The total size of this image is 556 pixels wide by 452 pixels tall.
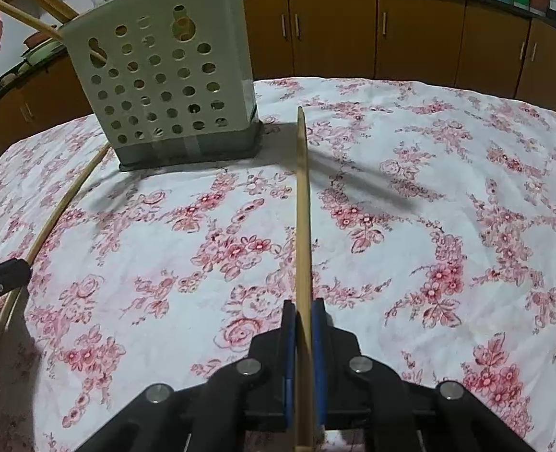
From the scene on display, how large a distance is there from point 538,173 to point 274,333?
0.255 metres

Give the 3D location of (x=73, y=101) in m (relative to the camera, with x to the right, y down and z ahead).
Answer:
(-1.284, -0.776, 1.379)

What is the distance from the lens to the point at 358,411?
6.2 cm

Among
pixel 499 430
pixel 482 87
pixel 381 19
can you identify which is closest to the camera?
pixel 499 430

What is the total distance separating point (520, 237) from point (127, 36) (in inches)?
11.14

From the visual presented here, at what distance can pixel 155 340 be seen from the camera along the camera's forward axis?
0.420 ft

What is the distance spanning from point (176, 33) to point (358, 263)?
0.174m

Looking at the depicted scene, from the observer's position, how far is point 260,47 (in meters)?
1.168

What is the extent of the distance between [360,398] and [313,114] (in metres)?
0.241

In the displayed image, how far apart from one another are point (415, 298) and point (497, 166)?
15.3 centimetres

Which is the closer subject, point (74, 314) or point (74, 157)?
point (74, 314)

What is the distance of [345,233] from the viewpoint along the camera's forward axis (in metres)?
0.158

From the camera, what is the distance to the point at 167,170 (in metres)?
0.224

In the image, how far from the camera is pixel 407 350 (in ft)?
0.362

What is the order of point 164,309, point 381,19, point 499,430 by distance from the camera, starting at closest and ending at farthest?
1. point 499,430
2. point 164,309
3. point 381,19

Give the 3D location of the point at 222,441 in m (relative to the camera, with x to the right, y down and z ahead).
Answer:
(-0.013, 0.047, 0.051)

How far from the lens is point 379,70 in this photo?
1177 millimetres

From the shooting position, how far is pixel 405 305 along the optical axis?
4.90 inches

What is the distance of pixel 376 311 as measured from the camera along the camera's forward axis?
4.93 inches

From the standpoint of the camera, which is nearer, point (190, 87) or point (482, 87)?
point (190, 87)

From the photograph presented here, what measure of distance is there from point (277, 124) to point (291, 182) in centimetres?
8.3

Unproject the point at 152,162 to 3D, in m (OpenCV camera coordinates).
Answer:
(-0.107, -0.054, 0.230)
